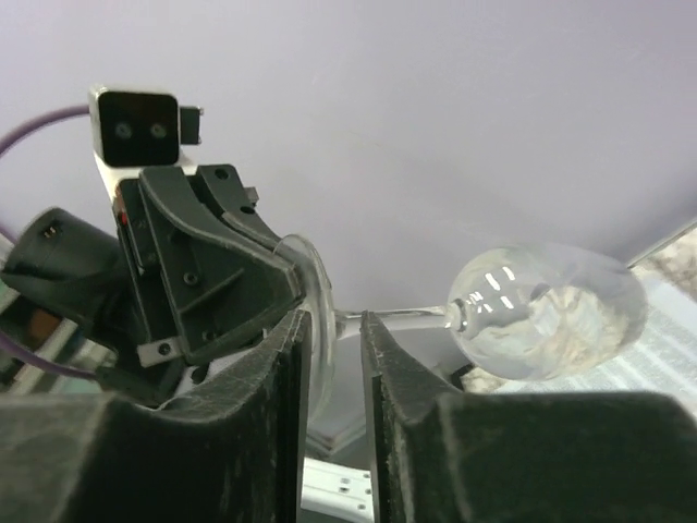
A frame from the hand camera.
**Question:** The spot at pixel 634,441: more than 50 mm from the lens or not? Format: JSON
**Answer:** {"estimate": false}

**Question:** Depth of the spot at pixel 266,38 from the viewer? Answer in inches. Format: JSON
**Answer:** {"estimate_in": 19.3}

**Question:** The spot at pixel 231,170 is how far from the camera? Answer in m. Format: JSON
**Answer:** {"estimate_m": 0.237}

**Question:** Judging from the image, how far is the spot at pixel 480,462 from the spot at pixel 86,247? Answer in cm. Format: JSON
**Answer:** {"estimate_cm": 29.6}

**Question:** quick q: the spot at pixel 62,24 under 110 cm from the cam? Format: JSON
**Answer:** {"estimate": true}

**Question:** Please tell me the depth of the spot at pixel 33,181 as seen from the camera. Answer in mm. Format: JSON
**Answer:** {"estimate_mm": 597}

